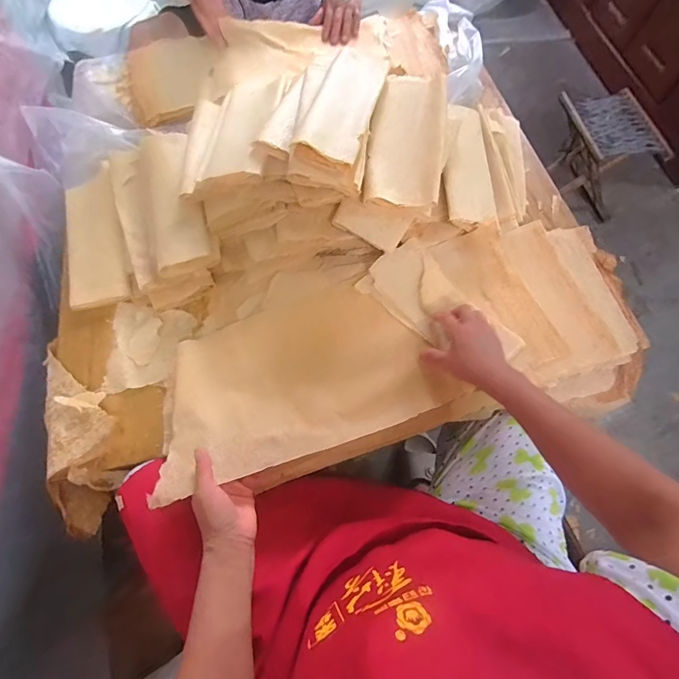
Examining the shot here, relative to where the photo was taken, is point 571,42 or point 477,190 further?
point 571,42

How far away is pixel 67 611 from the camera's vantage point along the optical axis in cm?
64.6

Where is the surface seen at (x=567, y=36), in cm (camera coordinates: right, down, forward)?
(105.5, -140.3, 176.2)

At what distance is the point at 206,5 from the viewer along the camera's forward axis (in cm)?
88.9

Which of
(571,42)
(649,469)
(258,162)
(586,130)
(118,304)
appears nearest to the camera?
(649,469)

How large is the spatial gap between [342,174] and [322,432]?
0.388 meters

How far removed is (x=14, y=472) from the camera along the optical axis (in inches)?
23.91

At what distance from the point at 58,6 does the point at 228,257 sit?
1.152 metres

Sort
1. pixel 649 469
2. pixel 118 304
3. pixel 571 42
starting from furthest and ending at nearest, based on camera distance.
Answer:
pixel 571 42 → pixel 118 304 → pixel 649 469

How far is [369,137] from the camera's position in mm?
641

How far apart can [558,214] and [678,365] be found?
34.27 inches

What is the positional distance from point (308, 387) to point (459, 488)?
10.61 inches

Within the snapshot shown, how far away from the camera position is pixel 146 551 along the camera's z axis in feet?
1.662

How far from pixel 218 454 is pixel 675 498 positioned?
0.499 m

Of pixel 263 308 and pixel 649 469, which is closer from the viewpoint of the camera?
pixel 649 469

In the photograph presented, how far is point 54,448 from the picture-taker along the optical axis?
55.9cm

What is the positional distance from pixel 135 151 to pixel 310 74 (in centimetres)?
35.0

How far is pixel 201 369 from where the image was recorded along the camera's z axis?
0.595m

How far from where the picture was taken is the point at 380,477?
1.052 metres

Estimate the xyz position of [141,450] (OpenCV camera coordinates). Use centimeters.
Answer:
(-29.9, 16.7, 57.5)

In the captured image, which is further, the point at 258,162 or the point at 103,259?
the point at 103,259

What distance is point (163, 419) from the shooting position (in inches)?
23.24

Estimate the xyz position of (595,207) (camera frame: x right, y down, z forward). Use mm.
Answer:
(940, -484, 1401)
